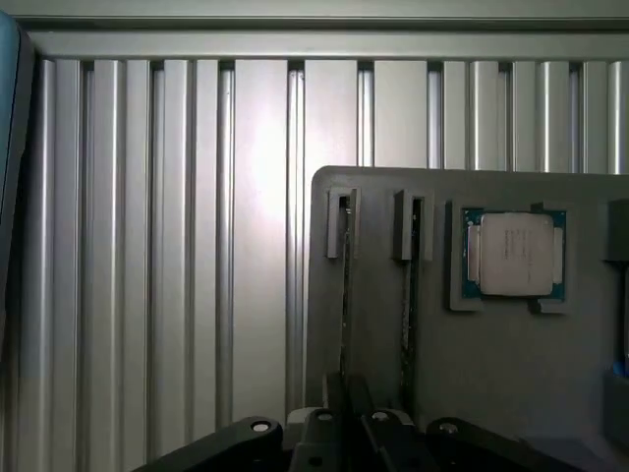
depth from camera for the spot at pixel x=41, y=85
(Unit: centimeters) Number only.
21.9
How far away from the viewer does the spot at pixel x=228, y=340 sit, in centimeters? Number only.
22.1
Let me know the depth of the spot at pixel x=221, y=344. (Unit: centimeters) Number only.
22.1
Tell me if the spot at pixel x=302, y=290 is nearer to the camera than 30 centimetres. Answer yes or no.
yes
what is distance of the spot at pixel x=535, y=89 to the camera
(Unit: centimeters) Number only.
22.0
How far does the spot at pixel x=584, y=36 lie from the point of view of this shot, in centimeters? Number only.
22.0
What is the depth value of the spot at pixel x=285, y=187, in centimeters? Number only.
22.0
